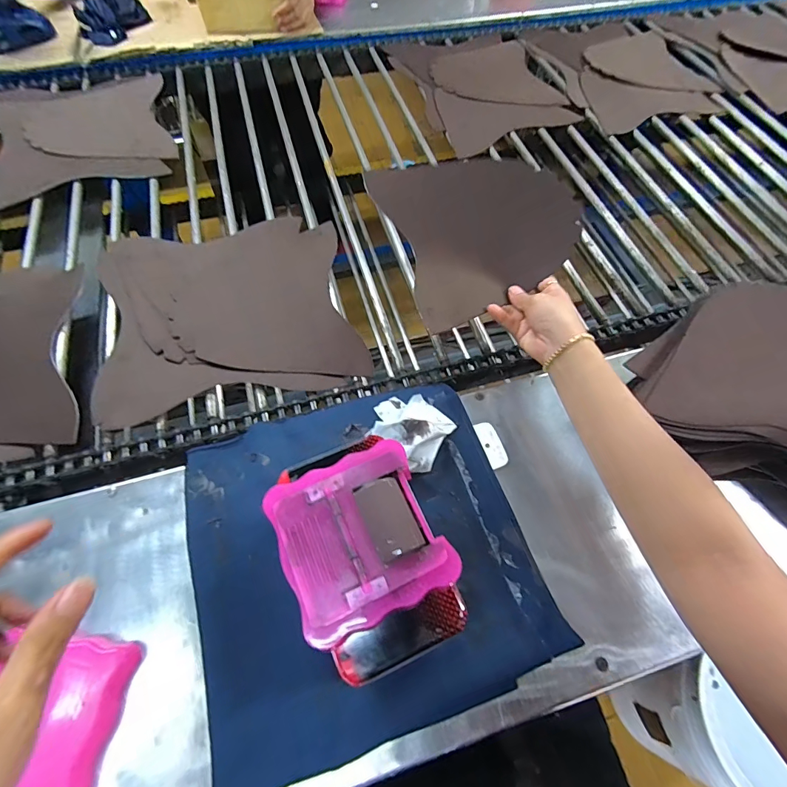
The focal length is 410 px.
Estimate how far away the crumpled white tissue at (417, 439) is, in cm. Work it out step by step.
Opposite edges: (374, 407), (436, 457)
True span ≈ 8.3 cm
Span in pixels = √((436 − 374)² + (457 − 407)²) = 80 px
Depth = focal length × true span ÷ span in pixels = 410 × 8.3 ÷ 80 = 42.5 cm
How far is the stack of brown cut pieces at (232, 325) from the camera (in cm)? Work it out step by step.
Opposite edges: (91, 410), (370, 354)
True span ≈ 38.1 cm
Span in pixels = √((370 − 91)² + (410 − 354)²) = 285 px
Depth = focal length × true span ÷ span in pixels = 410 × 38.1 ÷ 285 = 54.8 cm
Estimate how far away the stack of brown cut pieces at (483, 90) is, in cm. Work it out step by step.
Opposite edges: (385, 46), (582, 118)
True span ≈ 41.8 cm
Span in pixels = √((582 − 385)² + (118 − 46)²) = 210 px
Depth = focal length × true span ÷ span in pixels = 410 × 41.8 ÷ 210 = 81.6 cm
